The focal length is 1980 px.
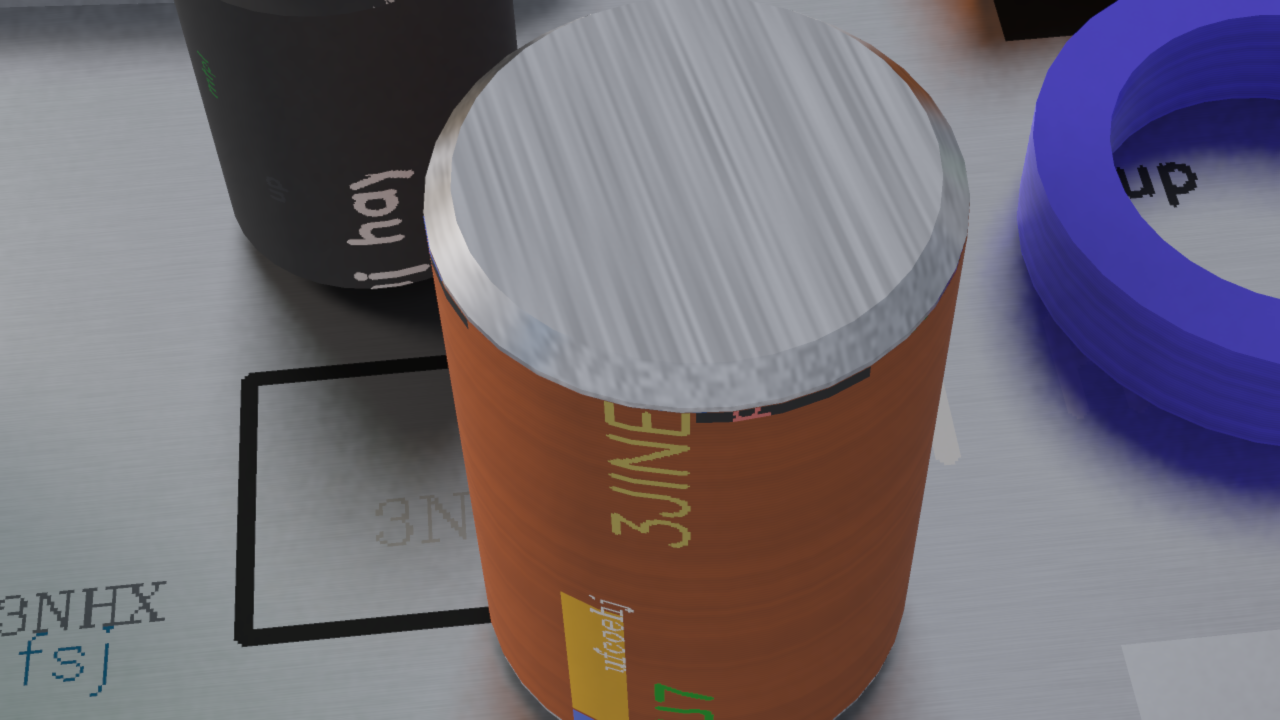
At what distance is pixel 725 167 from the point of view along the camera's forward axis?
0.873 ft

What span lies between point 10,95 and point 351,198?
0.356ft

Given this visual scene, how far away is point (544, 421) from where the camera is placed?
0.260 m

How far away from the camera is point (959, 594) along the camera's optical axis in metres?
0.352

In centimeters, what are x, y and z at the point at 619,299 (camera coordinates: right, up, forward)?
(-0.3, 0.8, 25.3)

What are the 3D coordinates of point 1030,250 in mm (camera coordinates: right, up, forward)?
(77, 22, 392)

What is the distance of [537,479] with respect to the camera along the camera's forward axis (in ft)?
0.898

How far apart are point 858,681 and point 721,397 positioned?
9.9 cm

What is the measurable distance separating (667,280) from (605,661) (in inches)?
3.04

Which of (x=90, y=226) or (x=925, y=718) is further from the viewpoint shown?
(x=90, y=226)

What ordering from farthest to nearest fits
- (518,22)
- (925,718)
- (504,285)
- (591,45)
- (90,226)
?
(518,22)
(90,226)
(925,718)
(591,45)
(504,285)

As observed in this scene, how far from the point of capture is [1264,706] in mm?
337

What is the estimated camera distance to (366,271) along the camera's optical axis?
38.5cm

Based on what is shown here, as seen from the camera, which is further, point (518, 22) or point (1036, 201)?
point (518, 22)

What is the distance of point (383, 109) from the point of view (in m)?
0.351

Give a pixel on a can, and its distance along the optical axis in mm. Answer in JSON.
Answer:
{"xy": [696, 353], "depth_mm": 247}

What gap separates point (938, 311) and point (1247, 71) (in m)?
0.188

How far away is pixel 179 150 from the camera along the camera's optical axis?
0.420 m
